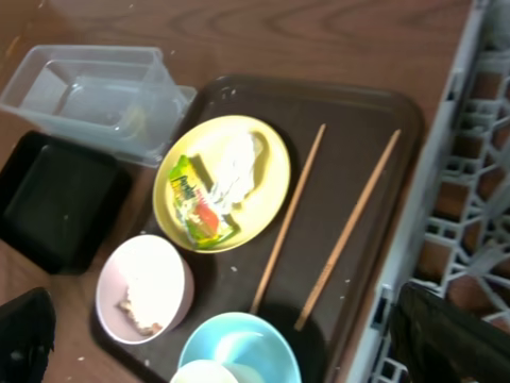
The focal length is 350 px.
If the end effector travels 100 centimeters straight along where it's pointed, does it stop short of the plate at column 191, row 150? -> nope
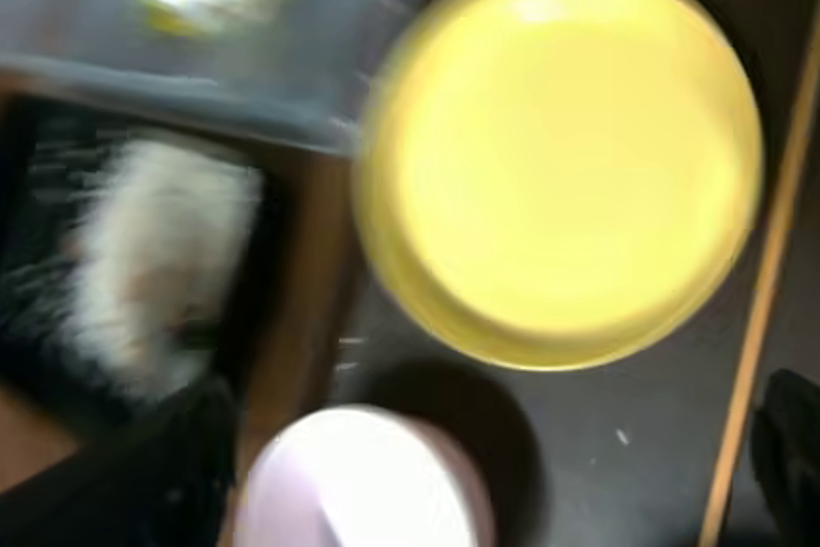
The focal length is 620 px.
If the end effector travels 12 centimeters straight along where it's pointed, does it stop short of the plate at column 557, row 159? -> yep
